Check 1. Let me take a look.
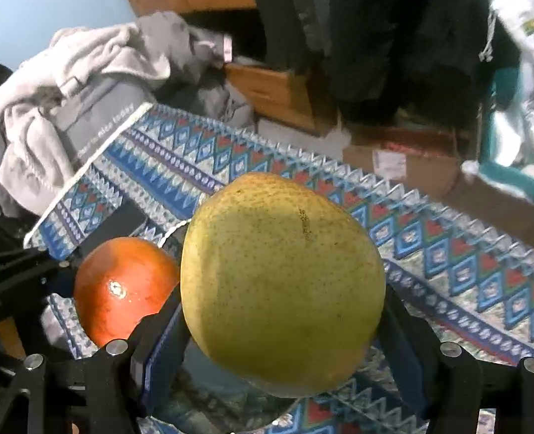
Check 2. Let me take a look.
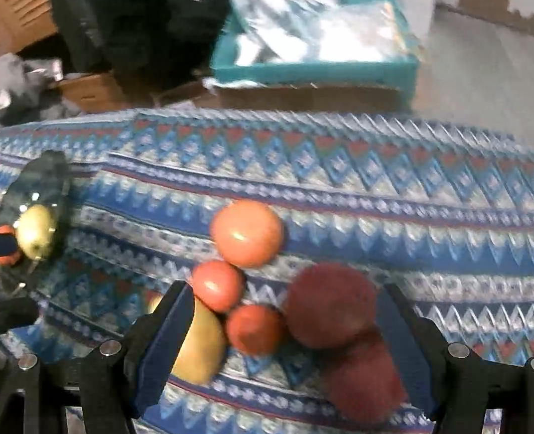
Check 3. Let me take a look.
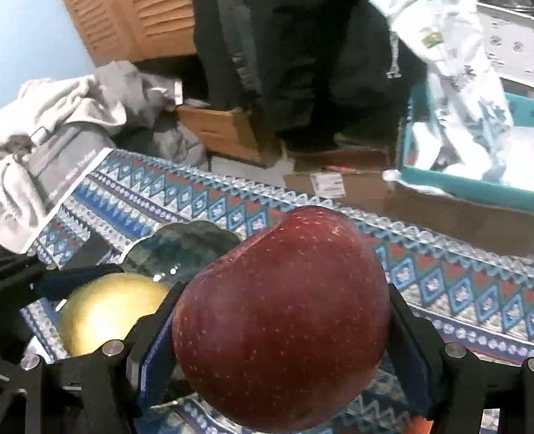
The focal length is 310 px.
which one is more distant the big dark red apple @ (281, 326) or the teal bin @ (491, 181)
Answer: Probably the teal bin.
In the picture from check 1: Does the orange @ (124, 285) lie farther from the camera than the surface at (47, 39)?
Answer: no
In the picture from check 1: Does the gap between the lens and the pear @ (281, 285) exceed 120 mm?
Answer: no
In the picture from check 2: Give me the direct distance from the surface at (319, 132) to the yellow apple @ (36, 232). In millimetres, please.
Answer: I'd say 372 mm.
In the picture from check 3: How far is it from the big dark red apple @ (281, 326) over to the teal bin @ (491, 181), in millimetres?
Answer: I get 512 mm.
